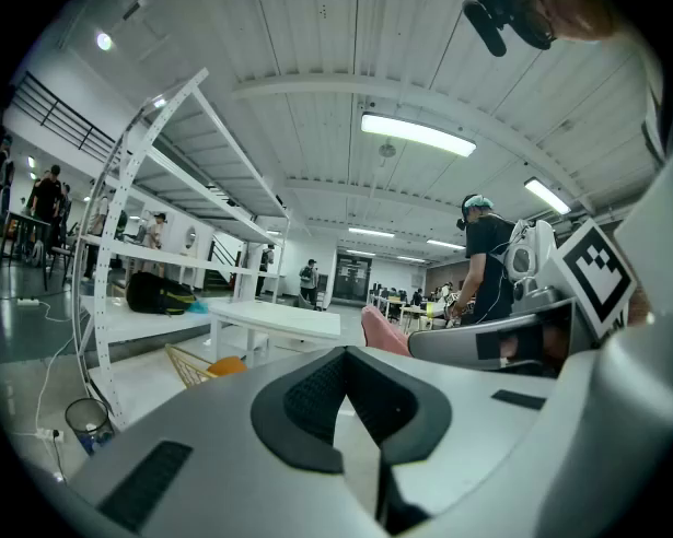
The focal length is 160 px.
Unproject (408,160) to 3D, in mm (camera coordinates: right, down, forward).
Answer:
(1087, -1654, 2102)

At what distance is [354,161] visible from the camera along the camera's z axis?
235.8 cm

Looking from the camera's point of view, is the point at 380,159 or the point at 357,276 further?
the point at 357,276

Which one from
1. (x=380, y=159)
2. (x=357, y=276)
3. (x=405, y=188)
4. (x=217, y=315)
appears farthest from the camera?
(x=357, y=276)

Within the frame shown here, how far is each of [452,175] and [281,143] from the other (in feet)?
9.108

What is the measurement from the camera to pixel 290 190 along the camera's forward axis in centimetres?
344.4

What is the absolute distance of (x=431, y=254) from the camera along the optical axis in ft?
16.361

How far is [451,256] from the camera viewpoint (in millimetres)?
4870

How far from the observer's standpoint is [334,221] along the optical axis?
5.016 m

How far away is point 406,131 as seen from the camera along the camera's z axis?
4.127 ft

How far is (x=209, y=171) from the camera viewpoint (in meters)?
1.245

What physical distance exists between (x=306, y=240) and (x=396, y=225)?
2.979 m

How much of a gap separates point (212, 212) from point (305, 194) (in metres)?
2.739

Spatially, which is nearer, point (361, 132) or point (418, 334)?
point (418, 334)

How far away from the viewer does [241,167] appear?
120.2cm

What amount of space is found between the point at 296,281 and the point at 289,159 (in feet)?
12.784

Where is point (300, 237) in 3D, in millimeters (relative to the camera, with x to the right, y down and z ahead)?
(-1260, -1086, 5627)

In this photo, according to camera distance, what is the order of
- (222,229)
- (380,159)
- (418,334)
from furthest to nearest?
(380,159), (222,229), (418,334)

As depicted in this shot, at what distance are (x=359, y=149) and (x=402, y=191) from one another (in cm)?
131.3

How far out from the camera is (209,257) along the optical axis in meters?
3.737

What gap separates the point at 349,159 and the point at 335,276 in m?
3.785

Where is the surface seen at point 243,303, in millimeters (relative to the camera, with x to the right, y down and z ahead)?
(-746, 278, 1218)
